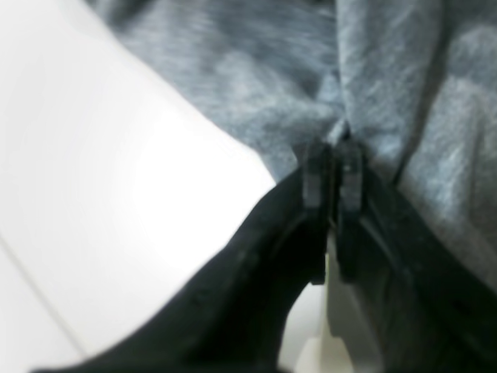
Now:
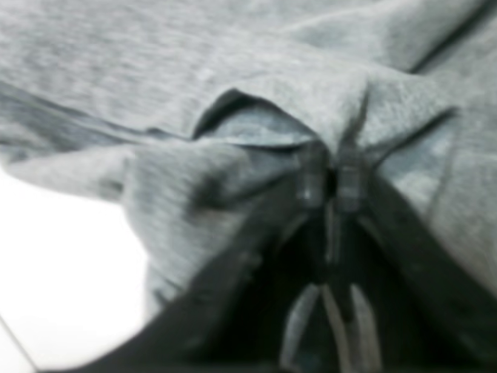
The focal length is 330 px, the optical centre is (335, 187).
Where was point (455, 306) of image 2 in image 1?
on the gripper
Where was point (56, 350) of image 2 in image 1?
out of view
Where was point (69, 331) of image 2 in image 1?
out of view
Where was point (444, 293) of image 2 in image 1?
on the gripper
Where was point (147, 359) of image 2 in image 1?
on the gripper
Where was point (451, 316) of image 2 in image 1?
on the gripper
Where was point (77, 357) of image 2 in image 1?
out of view
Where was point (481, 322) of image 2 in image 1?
on the gripper
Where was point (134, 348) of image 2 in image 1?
on the gripper
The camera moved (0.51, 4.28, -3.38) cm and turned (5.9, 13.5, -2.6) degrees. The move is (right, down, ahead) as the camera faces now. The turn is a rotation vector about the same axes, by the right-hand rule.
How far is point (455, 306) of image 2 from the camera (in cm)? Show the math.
Match in image 1: it moves with the camera, so can't triangulate
Depth ≈ 5.8 cm
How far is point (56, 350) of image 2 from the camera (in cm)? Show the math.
Match in image 1: out of view, so can't triangulate
Depth ≈ 12.3 cm
